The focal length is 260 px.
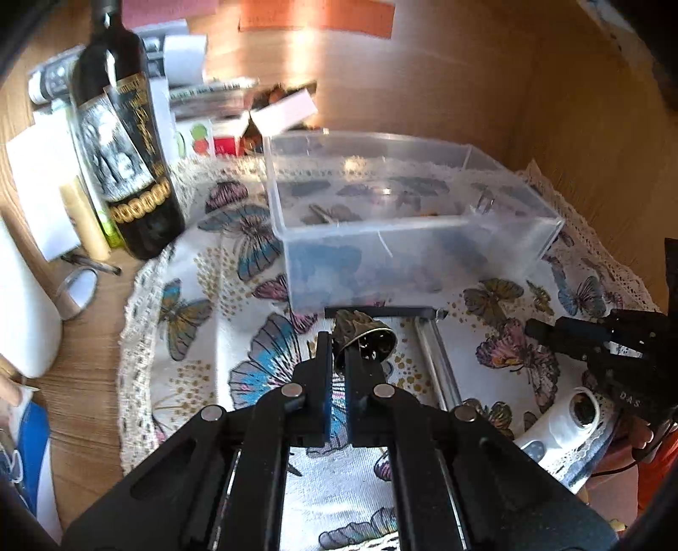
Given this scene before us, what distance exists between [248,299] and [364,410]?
129mm

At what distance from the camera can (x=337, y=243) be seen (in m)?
0.128

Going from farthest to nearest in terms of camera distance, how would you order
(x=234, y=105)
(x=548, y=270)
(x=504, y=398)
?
(x=548, y=270), (x=234, y=105), (x=504, y=398)

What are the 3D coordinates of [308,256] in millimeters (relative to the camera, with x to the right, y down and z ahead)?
(-16, -9, 130)

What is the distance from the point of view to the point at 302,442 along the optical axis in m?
0.063

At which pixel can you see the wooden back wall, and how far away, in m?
[424, 85], 0.316 m

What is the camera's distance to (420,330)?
0.172 m

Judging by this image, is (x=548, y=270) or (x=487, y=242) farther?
(x=548, y=270)

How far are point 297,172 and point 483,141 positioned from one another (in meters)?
0.389

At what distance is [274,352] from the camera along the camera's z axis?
15.1 cm

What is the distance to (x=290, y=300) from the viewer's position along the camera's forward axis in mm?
161

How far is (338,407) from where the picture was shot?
0.133 metres

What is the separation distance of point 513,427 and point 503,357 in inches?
2.20

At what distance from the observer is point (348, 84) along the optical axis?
299mm

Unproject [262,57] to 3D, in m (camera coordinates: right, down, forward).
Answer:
(-0.101, -0.282, 0.239)

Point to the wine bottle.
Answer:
(123, 140)

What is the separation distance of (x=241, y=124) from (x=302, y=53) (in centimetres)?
14.9

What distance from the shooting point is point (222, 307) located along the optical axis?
16.8cm

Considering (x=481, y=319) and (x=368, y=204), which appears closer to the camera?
(x=481, y=319)
